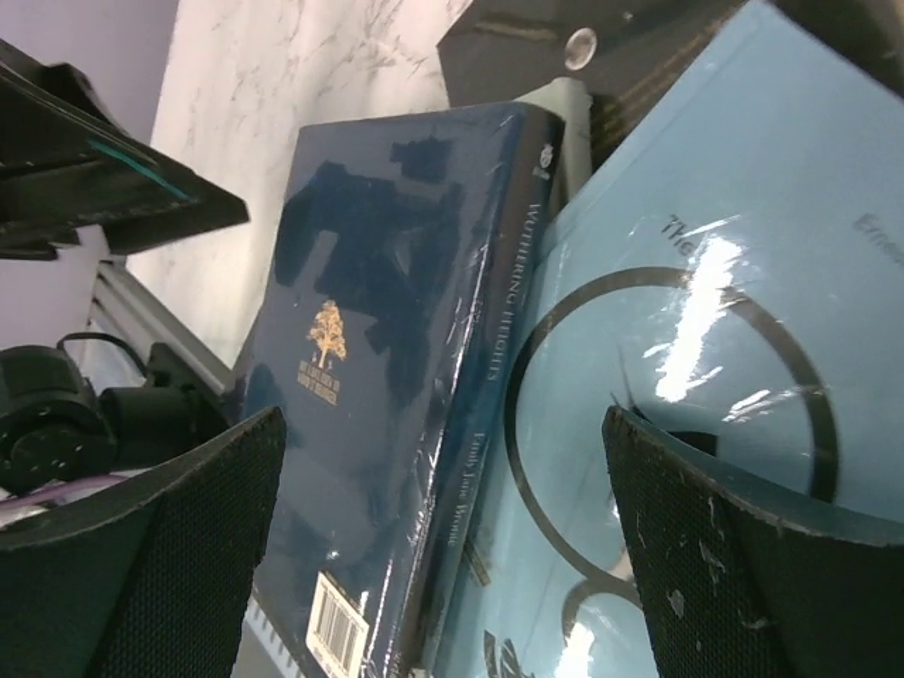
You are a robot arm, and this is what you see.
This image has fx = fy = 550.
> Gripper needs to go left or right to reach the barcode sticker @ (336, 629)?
Left
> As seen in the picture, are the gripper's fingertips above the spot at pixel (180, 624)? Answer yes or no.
Yes
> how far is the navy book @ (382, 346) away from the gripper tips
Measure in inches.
2.1 in
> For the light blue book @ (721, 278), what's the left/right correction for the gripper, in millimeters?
Right by 70 mm
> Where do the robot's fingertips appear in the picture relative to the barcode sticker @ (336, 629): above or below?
Above
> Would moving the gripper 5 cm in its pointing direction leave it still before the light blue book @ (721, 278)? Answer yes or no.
No
